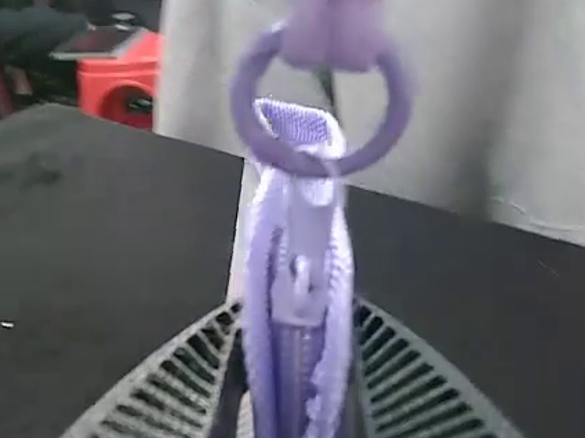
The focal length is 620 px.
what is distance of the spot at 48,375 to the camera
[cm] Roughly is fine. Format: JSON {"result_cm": 38}
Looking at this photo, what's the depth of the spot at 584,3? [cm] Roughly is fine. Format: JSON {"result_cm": 48}
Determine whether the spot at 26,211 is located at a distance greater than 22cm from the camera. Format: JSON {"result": true}
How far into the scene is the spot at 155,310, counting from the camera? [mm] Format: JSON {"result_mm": 411}
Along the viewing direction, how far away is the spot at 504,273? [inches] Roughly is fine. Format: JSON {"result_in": 16}
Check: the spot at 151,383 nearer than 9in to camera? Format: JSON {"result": true}
